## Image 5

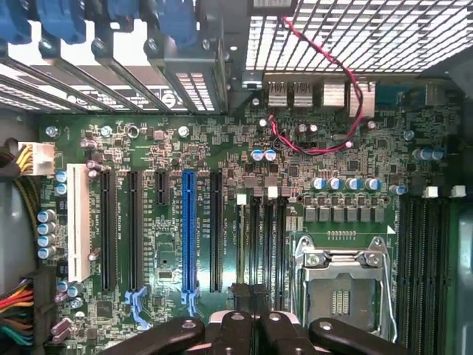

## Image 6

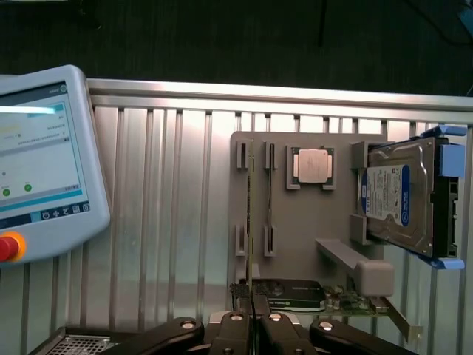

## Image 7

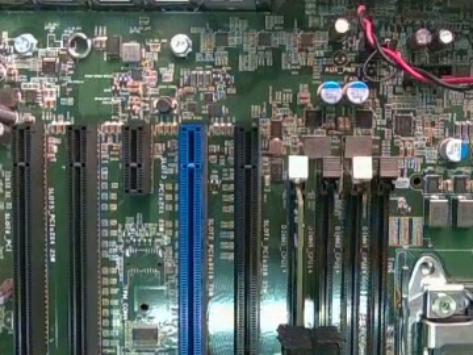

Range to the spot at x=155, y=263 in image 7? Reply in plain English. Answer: It's roughly 20.4 cm from the lens.
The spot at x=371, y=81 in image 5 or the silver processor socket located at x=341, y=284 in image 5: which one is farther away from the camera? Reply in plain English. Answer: The silver processor socket located at x=341, y=284 in image 5, it's more distant.
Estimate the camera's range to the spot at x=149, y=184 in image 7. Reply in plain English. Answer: 19.6 cm from the camera.
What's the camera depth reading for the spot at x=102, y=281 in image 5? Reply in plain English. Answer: The camera is 21.6 cm from the spot at x=102, y=281 in image 5.
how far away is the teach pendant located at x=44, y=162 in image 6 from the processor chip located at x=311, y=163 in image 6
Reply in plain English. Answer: roughly 33.4 cm
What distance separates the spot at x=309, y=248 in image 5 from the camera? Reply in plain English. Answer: 22.4 cm, roughly.
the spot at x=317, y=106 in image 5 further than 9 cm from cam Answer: Yes.
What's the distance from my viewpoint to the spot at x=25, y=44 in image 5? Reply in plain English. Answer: It's about 11.1 cm away.
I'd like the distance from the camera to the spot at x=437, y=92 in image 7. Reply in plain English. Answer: About 18.7 cm from the camera.
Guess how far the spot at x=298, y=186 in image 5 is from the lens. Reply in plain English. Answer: About 22.3 cm.
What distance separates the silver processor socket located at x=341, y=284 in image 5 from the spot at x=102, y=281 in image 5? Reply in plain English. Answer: 18.1 cm
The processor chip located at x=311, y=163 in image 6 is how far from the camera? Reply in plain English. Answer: Roughly 37.3 cm from the viewpoint.
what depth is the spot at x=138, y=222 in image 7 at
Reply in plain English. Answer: It's 20.3 cm away.
